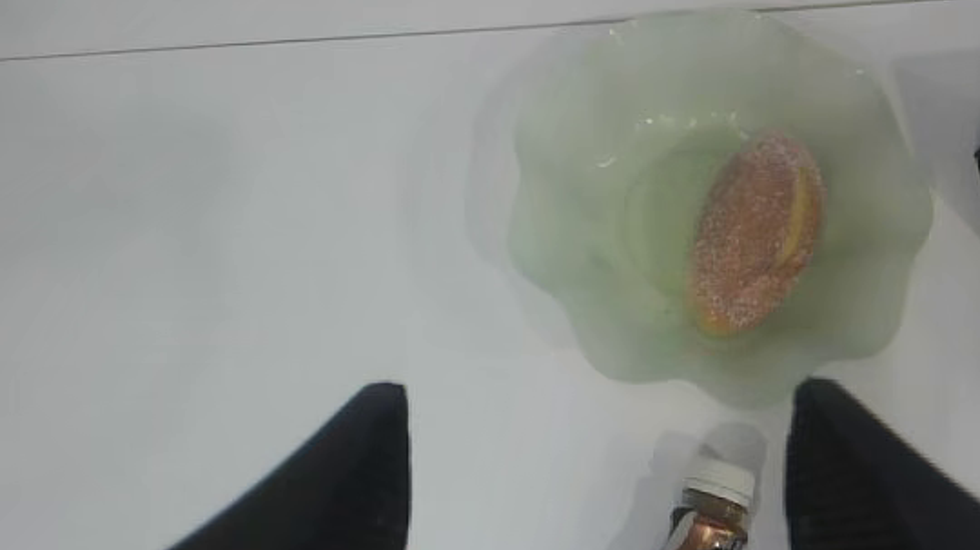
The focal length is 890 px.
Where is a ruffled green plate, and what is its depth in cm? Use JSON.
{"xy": [630, 126], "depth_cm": 51.9}
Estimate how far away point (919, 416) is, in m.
0.48
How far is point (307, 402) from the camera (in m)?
0.48
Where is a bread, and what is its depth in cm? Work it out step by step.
Pixel: (759, 225)
Opposite edges: (720, 334), (791, 139)
Size in the image = √((791 − 720)² + (334 − 139)²) = 208 px
Actual size ≈ 11.1 cm
Depth = focal length × actual size ÷ size in the image = 890 × 11.1 ÷ 208 = 47.5 cm
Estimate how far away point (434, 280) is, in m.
0.50
